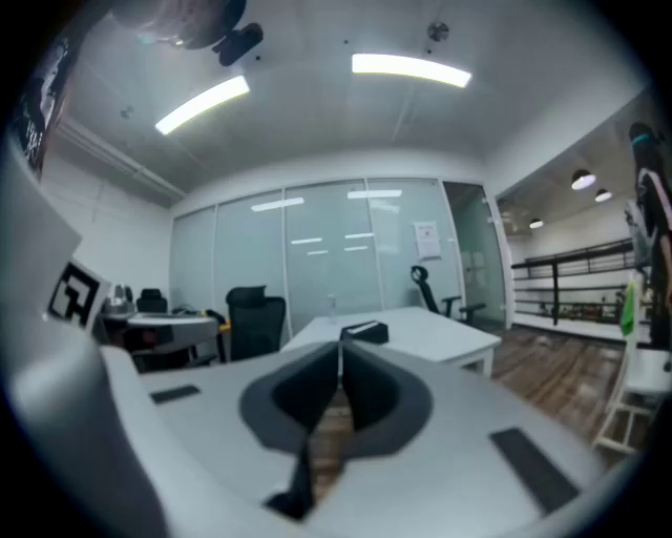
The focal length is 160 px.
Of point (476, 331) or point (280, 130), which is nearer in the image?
point (476, 331)

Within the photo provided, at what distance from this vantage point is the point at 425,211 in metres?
1.842

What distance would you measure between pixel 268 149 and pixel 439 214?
8.991 ft

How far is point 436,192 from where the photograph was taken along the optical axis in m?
1.871

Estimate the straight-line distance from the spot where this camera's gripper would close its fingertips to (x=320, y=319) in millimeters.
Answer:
1357

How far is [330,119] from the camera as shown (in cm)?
187.9

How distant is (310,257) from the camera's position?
1.822m

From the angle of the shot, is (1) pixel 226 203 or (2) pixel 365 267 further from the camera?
(1) pixel 226 203

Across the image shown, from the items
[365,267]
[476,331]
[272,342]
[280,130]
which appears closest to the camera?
[476,331]

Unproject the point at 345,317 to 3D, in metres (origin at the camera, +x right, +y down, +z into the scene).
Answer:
(0.060, 0.471, 1.360)

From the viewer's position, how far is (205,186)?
2058 mm

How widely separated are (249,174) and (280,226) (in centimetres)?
111.3

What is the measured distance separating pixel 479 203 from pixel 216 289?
13.672 feet

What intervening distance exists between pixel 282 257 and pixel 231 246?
0.806 metres

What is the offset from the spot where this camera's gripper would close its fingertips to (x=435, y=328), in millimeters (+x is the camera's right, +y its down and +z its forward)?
(545, 302, 661)

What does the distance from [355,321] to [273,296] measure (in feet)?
2.190

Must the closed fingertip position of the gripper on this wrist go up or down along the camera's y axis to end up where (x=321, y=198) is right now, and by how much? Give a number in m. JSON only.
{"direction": "up", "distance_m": 0.913}

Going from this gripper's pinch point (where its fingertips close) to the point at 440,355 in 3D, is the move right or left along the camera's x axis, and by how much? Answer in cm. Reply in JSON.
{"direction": "right", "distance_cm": 38.2}

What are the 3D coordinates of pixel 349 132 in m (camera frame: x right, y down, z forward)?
(0.154, -2.081, 2.041)

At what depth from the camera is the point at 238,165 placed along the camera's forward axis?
2.059m

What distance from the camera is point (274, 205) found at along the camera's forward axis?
192.9 cm

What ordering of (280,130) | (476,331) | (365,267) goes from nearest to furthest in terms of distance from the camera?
(476,331)
(365,267)
(280,130)

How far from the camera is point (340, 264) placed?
5.899ft

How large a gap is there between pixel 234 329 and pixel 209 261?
4.807ft

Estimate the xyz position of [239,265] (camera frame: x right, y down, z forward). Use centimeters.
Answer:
(-129.7, 0.1, 185.2)

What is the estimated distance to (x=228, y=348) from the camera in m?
1.634

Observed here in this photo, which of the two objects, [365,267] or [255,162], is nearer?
[365,267]
